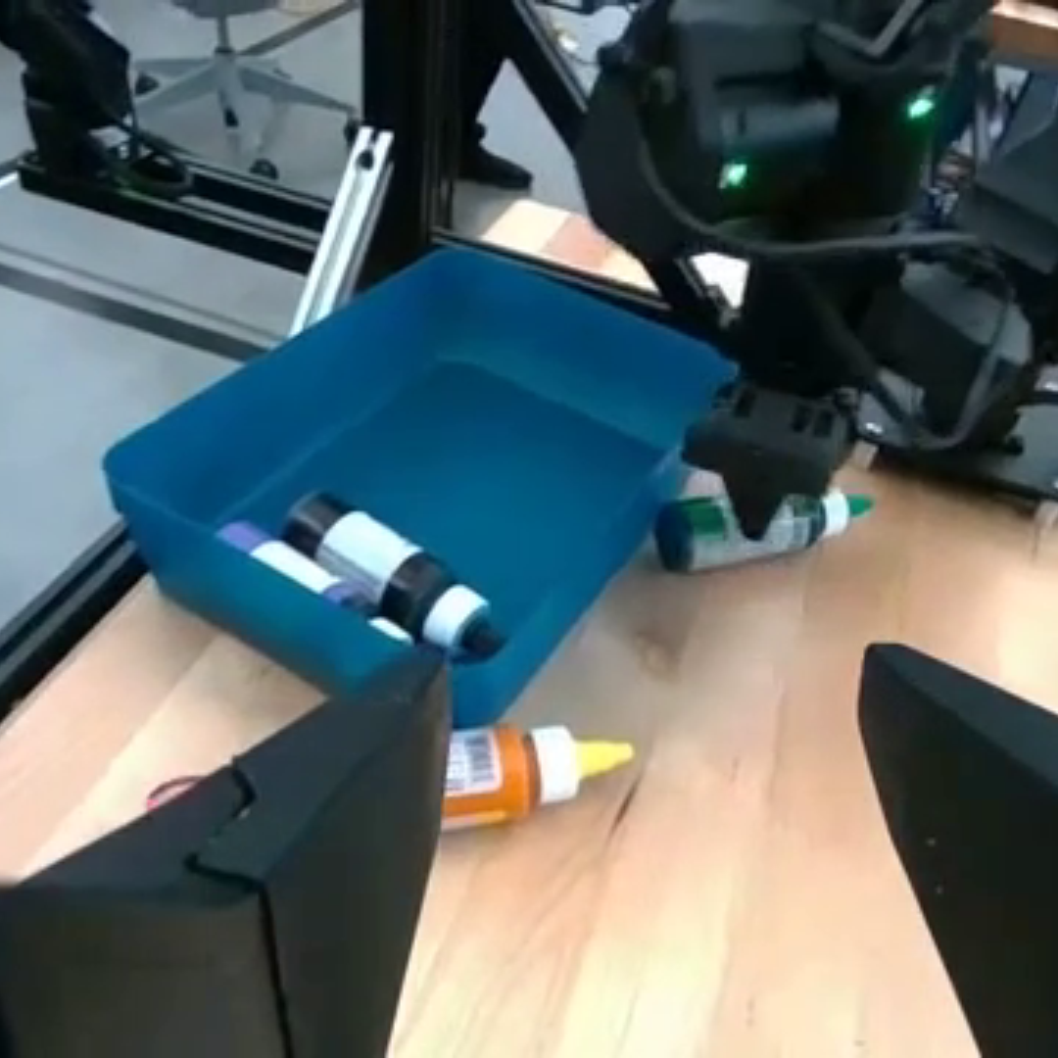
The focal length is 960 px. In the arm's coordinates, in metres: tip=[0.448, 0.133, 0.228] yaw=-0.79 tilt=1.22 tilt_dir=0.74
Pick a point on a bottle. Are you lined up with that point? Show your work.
Bottle: at (700, 542)
Going straight down, the gripper lands: below the image
Gap right in the image ≈ 0.072 m
Gap up in the image ≈ 0.265 m
Image right, in the arm's axes = (cos(yaw), sin(yaw)) = (cos(-0.79), sin(-0.79)) = (0.704, -0.710)
Image up, in the arm's axes = (-sin(yaw), cos(yaw)) = (0.710, 0.704)
Move = gap right · image right + gap up · image up = 0.072 · (0.704, -0.710) + 0.265 · (0.710, 0.704) = (0.239, 0.135) m
Target = tip + move = (0.448, 0.133) + (0.239, 0.135) = (0.687, 0.268) m
Length of the move = √(0.239² + 0.135²) = 0.274 m
Lined up (within 0.02 m)? 0.274 ≥ 0.02, so no
